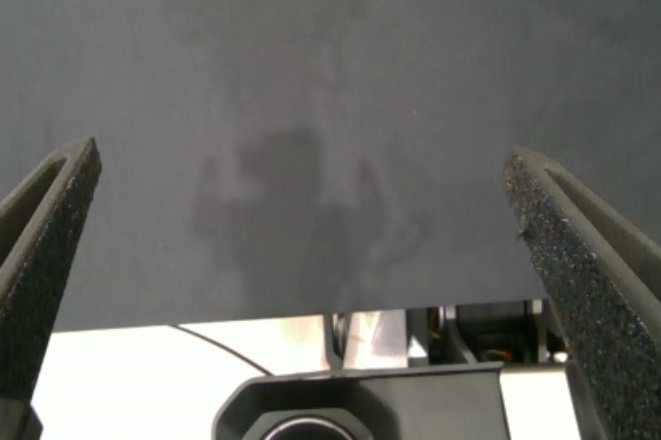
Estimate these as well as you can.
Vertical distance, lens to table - 14.5 inches
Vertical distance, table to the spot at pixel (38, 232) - 11.1 inches
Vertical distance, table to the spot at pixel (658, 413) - 11.6 inches
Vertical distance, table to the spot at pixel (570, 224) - 10.6 inches
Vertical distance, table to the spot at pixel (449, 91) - 0.0 inches
